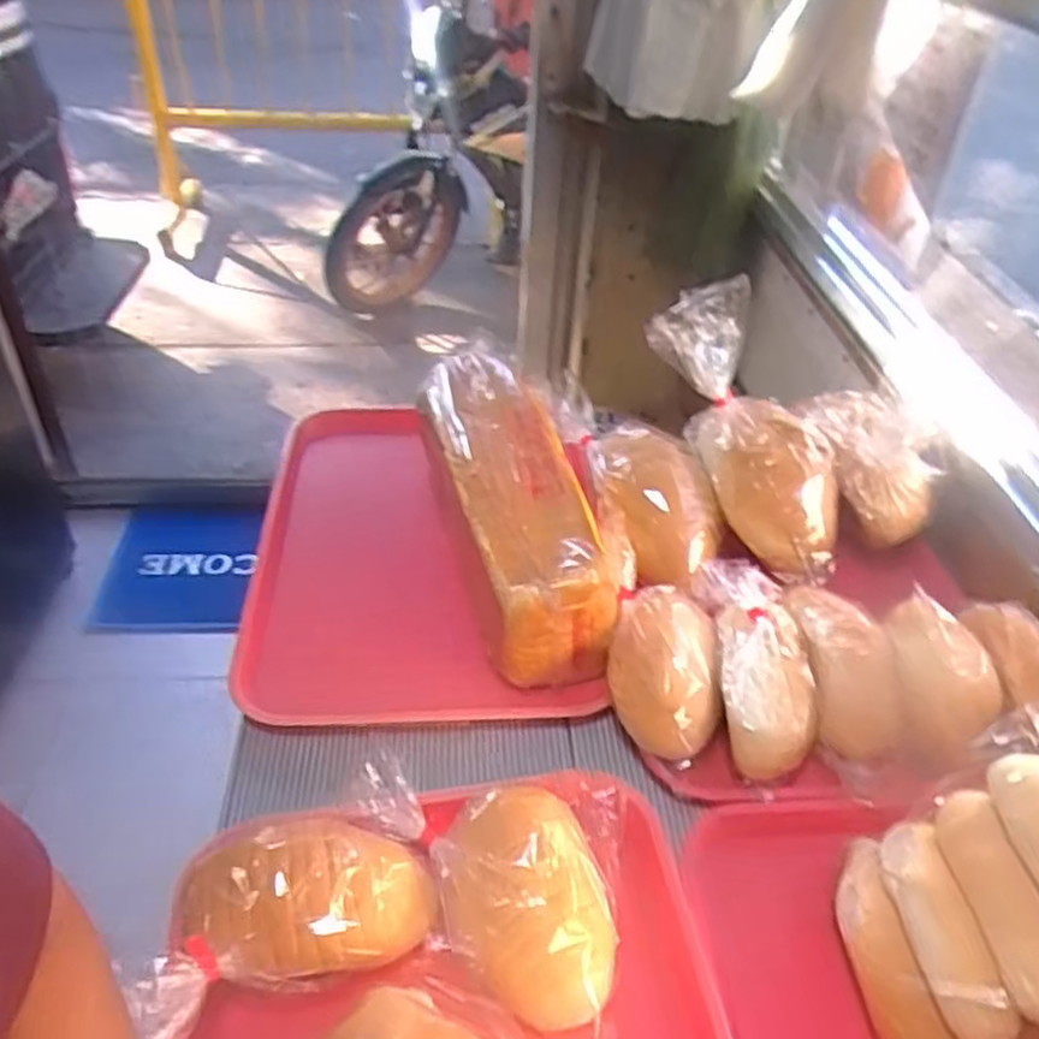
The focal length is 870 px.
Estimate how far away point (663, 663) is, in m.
0.608
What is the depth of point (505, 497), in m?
0.690
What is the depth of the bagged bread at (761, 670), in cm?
64.1
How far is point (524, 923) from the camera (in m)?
0.478
